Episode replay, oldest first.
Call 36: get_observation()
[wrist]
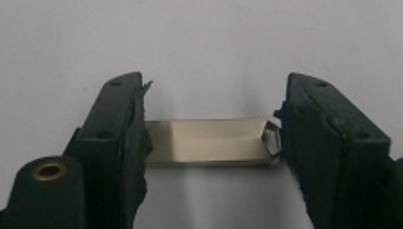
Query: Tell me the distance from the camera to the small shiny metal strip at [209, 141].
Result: 9.3 cm.
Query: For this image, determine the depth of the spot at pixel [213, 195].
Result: 10.7 cm.
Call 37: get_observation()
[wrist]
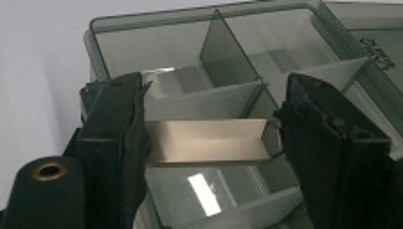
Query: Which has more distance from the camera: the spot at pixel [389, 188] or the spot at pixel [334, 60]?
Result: The spot at pixel [334, 60].
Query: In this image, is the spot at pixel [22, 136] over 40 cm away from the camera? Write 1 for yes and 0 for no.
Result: 0
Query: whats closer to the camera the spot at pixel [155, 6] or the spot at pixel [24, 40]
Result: The spot at pixel [24, 40].
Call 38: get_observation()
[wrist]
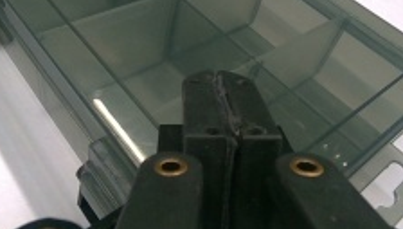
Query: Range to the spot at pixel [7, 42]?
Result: 17.0 cm.
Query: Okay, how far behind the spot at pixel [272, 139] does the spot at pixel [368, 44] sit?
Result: 9.6 cm.
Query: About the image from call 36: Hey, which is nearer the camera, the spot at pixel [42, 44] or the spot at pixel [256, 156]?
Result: The spot at pixel [256, 156].
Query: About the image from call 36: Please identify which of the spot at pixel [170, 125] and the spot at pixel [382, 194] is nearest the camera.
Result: The spot at pixel [382, 194].
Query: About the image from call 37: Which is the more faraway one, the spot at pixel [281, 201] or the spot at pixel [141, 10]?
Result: The spot at pixel [141, 10].
